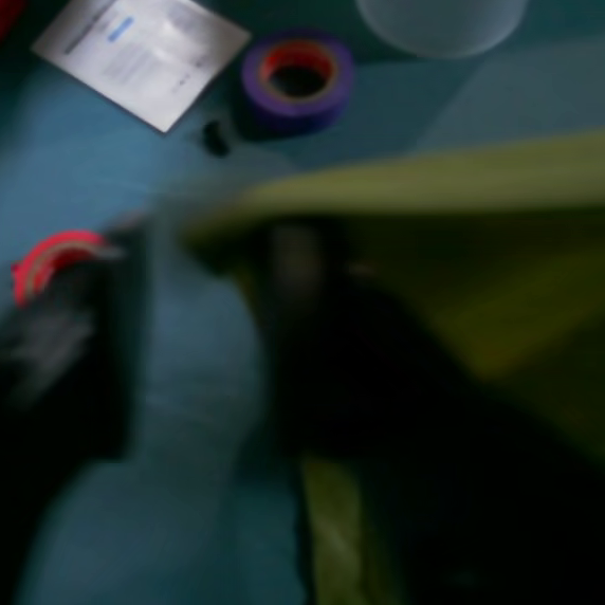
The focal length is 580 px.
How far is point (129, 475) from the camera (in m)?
0.227
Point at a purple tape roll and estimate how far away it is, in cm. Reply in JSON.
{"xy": [295, 62], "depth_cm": 28.3}
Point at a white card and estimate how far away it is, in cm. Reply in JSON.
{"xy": [135, 39], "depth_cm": 30.4}
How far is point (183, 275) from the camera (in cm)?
25.5
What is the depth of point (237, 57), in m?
0.296
